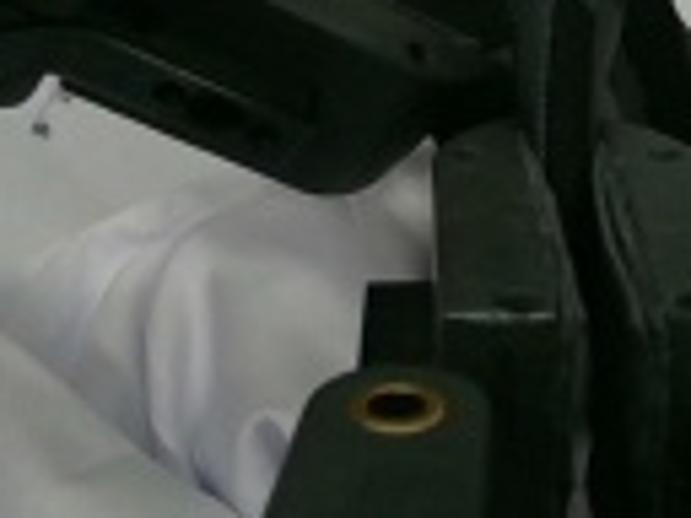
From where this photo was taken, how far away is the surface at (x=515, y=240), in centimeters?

Roughly 8.4 cm from the viewpoint.

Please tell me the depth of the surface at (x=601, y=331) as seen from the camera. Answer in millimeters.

It's about 86 mm away.

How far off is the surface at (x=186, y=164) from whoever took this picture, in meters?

About 0.262 m.

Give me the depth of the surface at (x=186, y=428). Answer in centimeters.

The depth is 18.8 cm.

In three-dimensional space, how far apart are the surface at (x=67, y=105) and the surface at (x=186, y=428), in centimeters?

Roughly 11.6 cm in a straight line.

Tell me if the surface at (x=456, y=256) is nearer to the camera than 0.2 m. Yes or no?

Yes.

